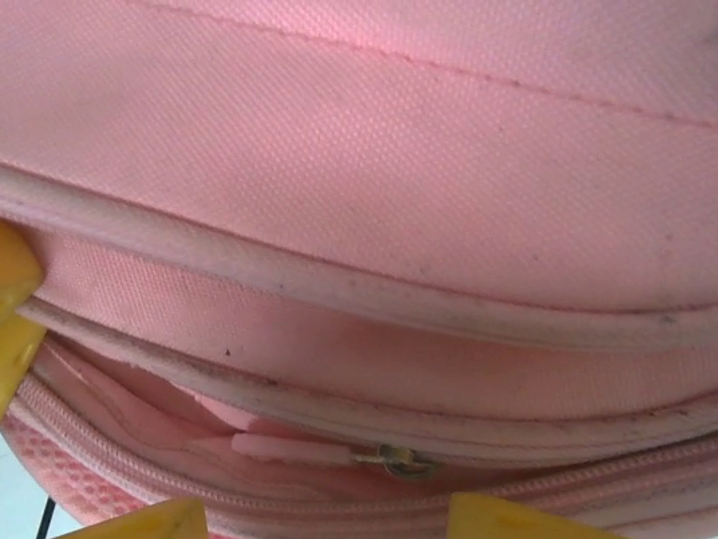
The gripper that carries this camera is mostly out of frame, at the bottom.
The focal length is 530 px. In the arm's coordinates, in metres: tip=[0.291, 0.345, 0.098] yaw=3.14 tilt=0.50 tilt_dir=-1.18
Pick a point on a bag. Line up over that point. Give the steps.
Bag: pixel (382, 258)
Going straight down, the gripper lands at: (340, 496)
Error right in the picture ≈ 0.013 m
Error up in the picture ≈ 0.044 m
Picture right, in the arm's axes = (cos(yaw), sin(yaw)) = (cos(3.14), sin(3.14)) = (-1.000, 0.002)
Picture up, in the arm's axes = (-sin(yaw), cos(yaw)) = (-0.002, -1.000)
Move = error right · picture right + error up · picture up = 0.013 · (-1.000, 0.002) + 0.044 · (-0.002, -1.000) = (-0.013, -0.044) m
New position = tip + move = (0.291, 0.345) + (-0.013, -0.044) = (0.278, 0.301) m
Distance to move = √((-0.013)² + (-0.044)²) = 0.046 m
Lined up already (within 0.02 m)? 0.046 ≥ 0.02, so no
